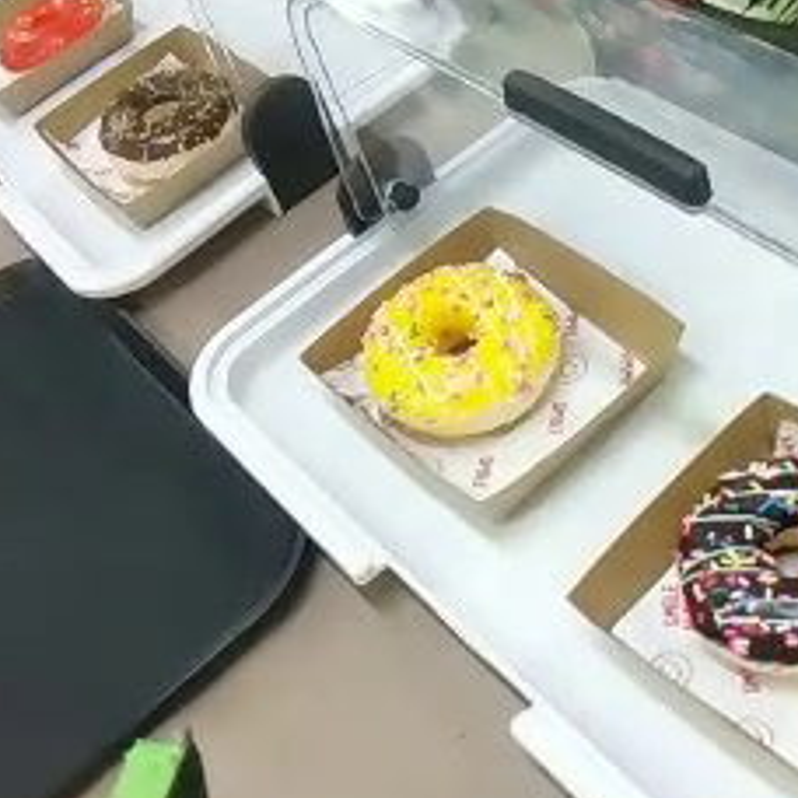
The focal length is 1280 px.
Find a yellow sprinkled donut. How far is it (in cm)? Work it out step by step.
Position in the image: (460, 355)
Edges: (365, 350), (558, 350)
Size in the image = 558 − 365 = 193 px
Actual size ≈ 8.7 cm
Distance from the camera = focal length × actual size / size in the image = 1280 × 8.7 / 193 = 57.7 cm
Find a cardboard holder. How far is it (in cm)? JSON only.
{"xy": [568, 274], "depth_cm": 59.0}
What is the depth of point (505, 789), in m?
0.490
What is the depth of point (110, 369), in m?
0.686
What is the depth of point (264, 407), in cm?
60.5
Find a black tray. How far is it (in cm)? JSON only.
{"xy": [8, 540], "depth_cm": 63.1}
